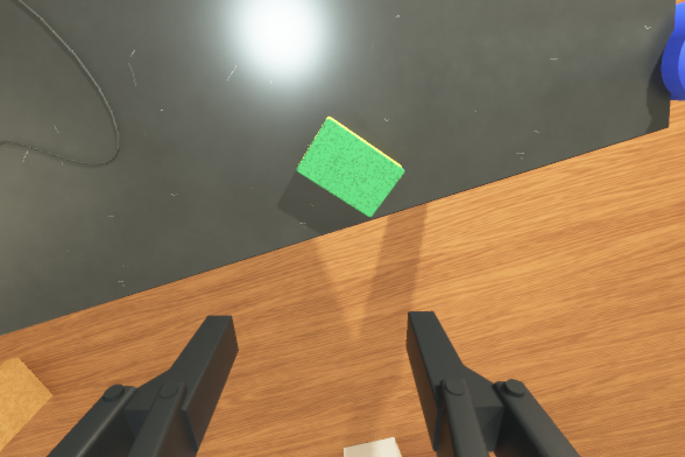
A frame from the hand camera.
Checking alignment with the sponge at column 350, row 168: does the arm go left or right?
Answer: right
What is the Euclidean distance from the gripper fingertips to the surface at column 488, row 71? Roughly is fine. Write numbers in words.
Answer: thirty-one centimetres
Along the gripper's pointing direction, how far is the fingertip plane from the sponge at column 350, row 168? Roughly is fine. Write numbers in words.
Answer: twenty-three centimetres
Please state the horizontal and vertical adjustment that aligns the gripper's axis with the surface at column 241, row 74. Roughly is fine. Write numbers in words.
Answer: nine centimetres to the left / ten centimetres up
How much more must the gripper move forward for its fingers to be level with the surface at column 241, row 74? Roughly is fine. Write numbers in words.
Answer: twenty-five centimetres
